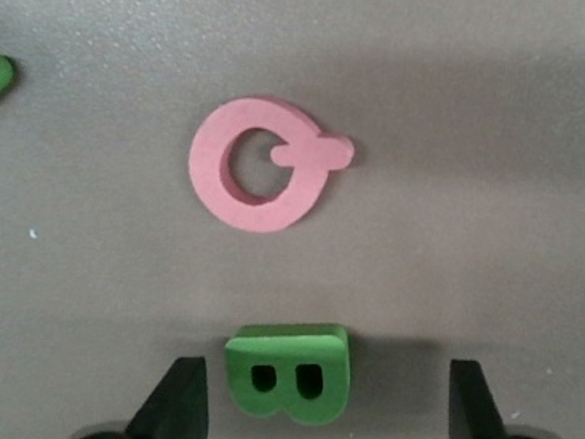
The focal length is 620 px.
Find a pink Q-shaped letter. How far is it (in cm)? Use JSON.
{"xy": [312, 152], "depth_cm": 14.6}
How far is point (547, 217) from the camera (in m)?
0.16
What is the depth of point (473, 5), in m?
0.15
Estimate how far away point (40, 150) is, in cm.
15.7
